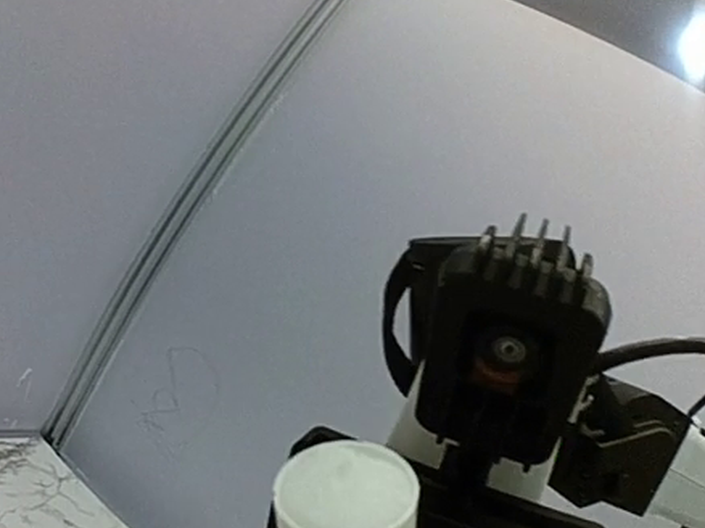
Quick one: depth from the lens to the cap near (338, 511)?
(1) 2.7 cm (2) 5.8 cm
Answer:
2
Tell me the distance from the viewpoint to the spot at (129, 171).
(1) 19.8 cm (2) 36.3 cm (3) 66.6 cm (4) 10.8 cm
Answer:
3
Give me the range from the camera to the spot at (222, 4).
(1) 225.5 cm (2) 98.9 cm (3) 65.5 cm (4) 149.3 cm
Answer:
3
